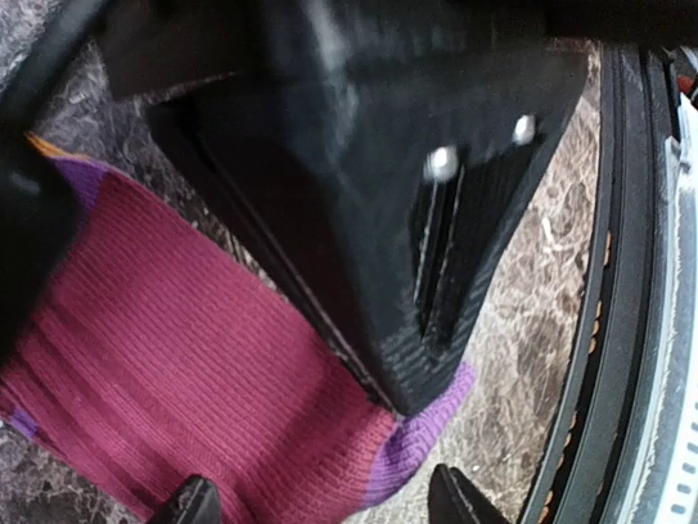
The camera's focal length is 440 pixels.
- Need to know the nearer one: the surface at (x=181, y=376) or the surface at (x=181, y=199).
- The nearer one is the surface at (x=181, y=376).
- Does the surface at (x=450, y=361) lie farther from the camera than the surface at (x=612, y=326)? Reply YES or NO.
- NO
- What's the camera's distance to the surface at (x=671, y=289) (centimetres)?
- The depth is 18.8 centimetres.
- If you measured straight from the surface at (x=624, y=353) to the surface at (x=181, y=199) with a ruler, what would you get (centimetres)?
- Around 19.3 centimetres.
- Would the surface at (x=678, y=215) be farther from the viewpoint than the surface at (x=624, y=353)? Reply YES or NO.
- YES
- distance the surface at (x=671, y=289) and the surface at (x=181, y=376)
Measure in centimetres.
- That's roughly 22.7 centimetres.
